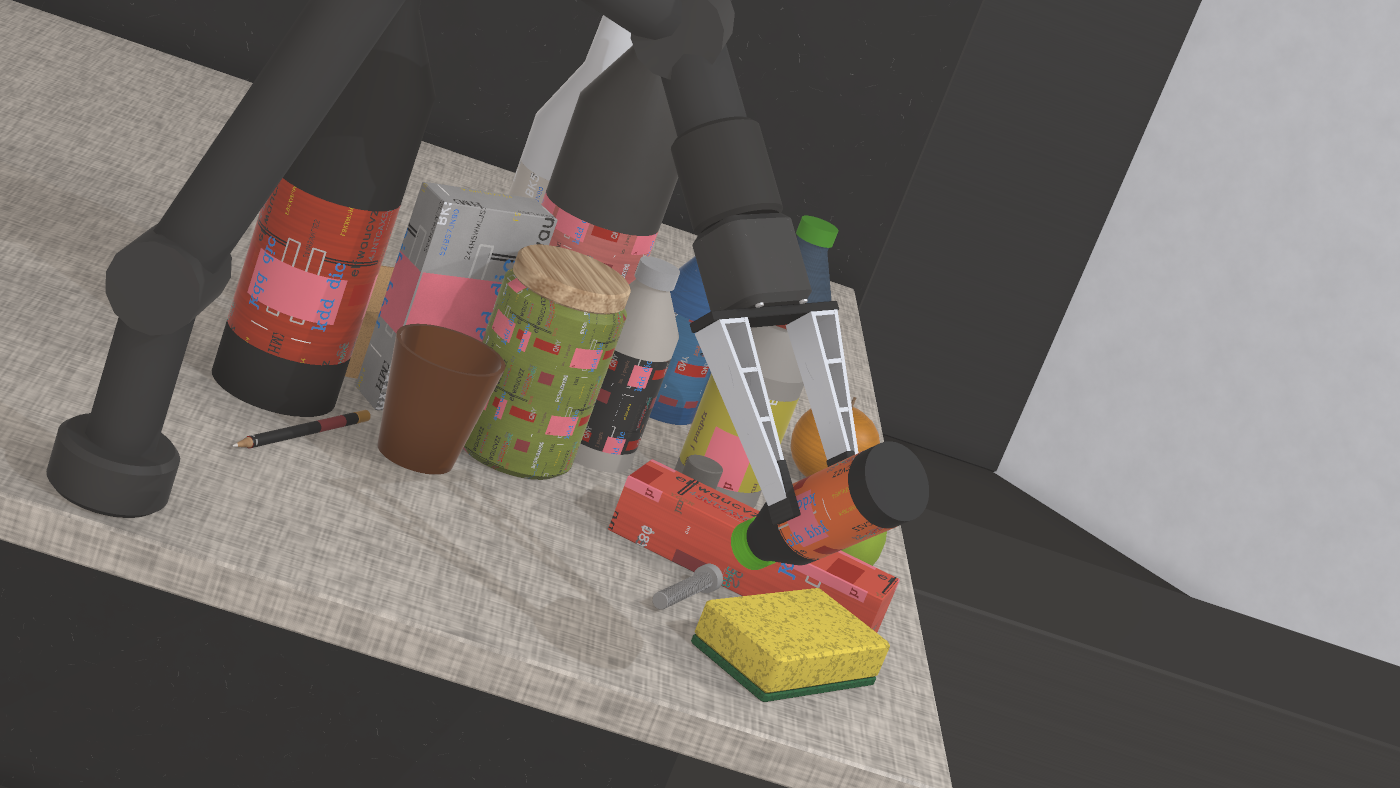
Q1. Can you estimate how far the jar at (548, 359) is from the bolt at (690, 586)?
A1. 0.2 metres

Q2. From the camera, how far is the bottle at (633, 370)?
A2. 1.7 metres

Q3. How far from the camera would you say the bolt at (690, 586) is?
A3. 1.6 metres

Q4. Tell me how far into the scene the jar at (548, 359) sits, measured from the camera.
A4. 1.6 metres

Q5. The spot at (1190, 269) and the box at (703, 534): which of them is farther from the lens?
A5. The spot at (1190, 269)

